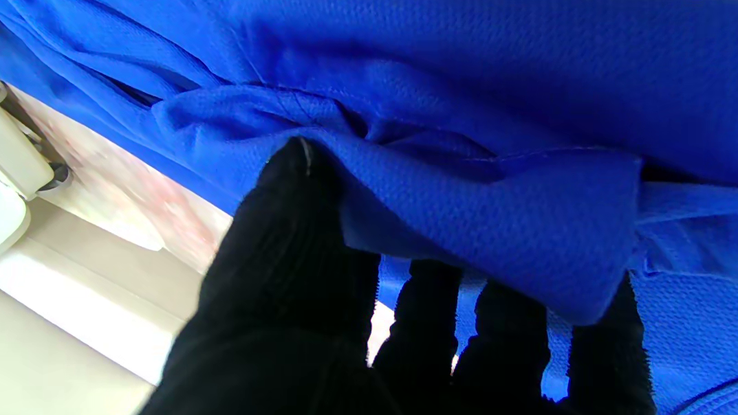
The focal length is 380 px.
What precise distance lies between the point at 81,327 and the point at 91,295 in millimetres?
45

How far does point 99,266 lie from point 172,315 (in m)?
0.150

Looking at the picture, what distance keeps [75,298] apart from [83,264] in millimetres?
56

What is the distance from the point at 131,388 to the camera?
0.495 m

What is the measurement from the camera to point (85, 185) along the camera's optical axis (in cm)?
55.3

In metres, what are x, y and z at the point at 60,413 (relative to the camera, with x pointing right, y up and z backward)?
(-0.381, -0.254, -0.470)

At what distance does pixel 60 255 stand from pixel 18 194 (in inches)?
4.19

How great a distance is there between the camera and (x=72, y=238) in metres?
0.608

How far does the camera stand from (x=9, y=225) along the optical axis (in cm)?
58.2

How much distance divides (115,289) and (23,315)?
0.412 ft

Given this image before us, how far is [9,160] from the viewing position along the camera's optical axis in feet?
1.647

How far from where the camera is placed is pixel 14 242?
0.592 m

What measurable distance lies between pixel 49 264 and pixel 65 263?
0.078 ft

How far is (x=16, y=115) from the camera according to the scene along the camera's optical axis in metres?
0.500

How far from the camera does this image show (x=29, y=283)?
0.561 m

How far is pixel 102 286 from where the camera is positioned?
55.8cm

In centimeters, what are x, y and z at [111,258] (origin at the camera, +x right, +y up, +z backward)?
(-40.0, -7.9, -59.0)

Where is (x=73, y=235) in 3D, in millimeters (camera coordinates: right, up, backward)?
(-476, -45, -613)
